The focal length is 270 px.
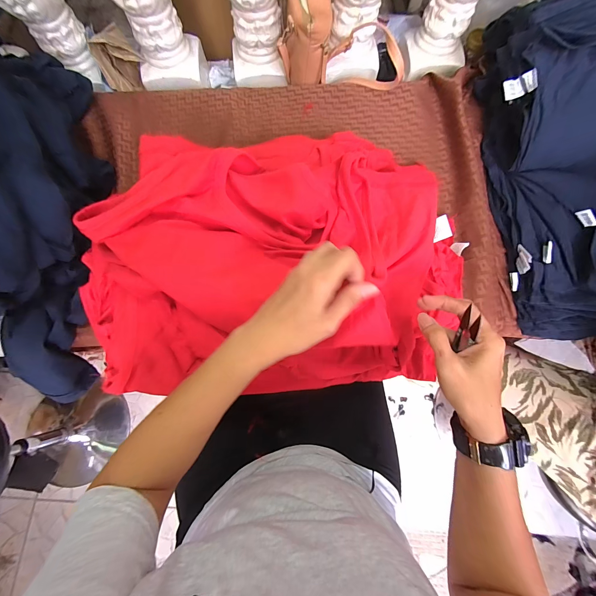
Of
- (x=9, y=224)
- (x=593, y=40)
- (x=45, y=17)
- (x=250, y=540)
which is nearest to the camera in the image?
(x=250, y=540)

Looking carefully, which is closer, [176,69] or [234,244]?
[234,244]

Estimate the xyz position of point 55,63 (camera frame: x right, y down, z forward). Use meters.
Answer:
(-0.458, -0.443, 0.504)

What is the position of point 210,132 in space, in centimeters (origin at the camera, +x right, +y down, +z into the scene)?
(-17.4, -32.8, 52.9)

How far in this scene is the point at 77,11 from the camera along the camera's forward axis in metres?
0.86

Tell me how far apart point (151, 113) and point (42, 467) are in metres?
0.98

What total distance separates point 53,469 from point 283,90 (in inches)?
46.93

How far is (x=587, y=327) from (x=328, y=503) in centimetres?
53.8

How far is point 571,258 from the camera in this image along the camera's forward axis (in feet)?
1.54

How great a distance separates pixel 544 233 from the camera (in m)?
0.48

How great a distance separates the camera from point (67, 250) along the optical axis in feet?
1.30

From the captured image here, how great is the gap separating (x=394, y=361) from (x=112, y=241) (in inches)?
16.02

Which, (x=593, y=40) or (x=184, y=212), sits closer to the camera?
(x=184, y=212)

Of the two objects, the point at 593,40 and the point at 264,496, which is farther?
the point at 593,40

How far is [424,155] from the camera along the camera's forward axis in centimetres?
55.2

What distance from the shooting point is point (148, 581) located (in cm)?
21.0

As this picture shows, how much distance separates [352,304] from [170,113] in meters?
0.57

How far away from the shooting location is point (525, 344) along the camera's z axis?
1.15 m

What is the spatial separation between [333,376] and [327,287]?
0.668 ft

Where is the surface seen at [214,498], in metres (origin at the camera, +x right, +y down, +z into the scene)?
(-0.127, 0.306, 0.406)

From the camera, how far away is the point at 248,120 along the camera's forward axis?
0.54 meters

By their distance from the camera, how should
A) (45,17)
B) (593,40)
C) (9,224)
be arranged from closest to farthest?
(9,224), (593,40), (45,17)

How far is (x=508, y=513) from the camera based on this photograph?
269 millimetres
